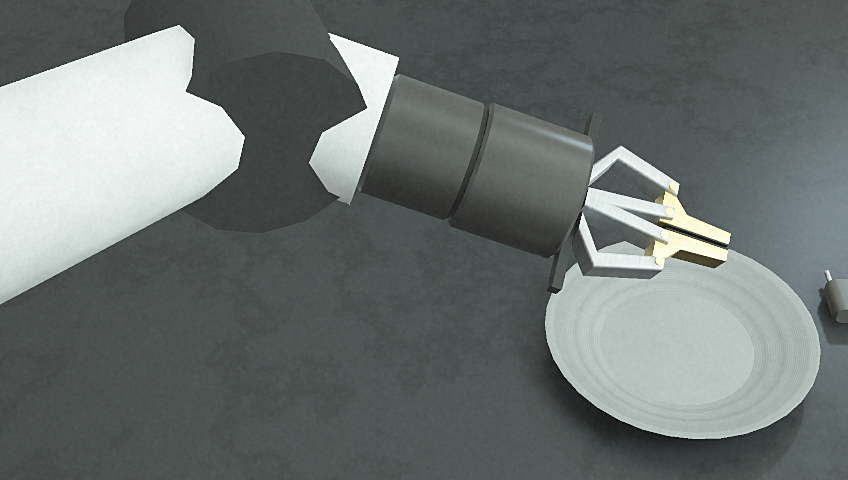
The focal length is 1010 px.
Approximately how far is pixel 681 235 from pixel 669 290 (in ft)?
1.090

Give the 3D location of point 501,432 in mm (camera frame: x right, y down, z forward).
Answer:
(58, 143, 752)

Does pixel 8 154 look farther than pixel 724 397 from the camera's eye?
No

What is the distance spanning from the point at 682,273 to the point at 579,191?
39.0cm

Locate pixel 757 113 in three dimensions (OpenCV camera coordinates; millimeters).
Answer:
(339, -128, 1027)

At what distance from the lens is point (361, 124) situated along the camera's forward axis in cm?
47.7

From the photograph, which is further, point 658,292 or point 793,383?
point 658,292

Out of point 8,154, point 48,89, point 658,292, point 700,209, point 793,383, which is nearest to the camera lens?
point 8,154

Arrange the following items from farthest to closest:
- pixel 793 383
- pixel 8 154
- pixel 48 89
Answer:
pixel 793 383 → pixel 48 89 → pixel 8 154

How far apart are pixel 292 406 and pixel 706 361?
0.323 m

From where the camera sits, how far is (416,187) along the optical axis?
0.495 metres

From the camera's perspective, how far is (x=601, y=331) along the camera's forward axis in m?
0.816

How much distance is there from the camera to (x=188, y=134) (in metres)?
0.434

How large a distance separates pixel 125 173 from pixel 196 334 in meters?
0.444

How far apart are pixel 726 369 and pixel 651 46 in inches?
18.35

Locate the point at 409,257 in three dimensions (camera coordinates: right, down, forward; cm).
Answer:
(-1.3, 1.5, 89.3)

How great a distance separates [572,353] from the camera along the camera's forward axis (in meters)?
0.785

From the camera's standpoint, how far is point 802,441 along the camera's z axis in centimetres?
73.6

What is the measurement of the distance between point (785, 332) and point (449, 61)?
1.621 feet

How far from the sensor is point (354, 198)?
0.955 meters

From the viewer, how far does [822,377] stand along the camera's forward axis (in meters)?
0.778

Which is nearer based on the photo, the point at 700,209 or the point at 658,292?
the point at 658,292

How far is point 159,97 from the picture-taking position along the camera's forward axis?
0.426m
